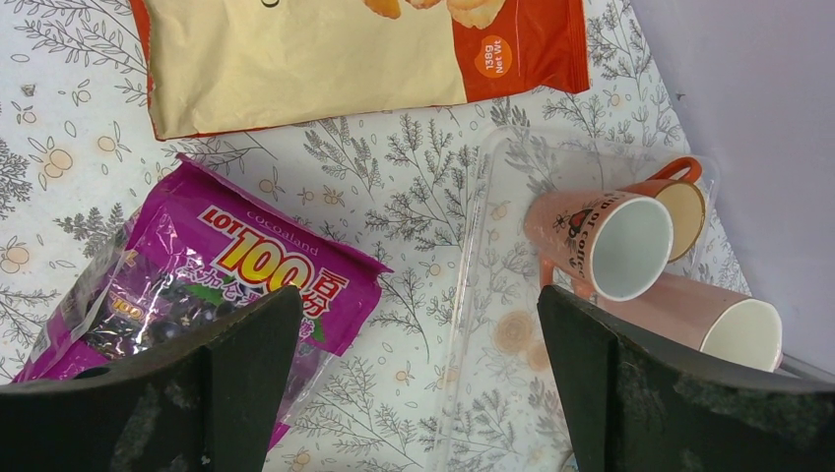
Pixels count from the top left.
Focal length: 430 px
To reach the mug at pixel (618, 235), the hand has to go right.
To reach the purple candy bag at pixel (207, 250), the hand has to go left.
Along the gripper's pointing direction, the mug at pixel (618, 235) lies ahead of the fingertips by 0.112m.
